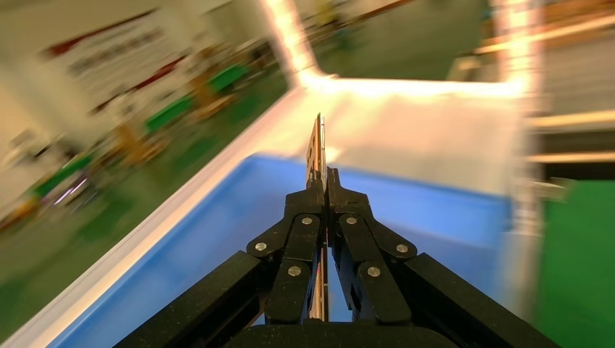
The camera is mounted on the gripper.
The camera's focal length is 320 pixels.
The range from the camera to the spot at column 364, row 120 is 62.4 centimetres.
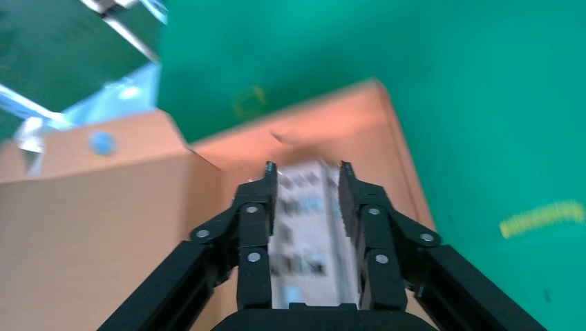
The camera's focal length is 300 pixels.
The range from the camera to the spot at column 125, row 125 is 26.1 centimetres.
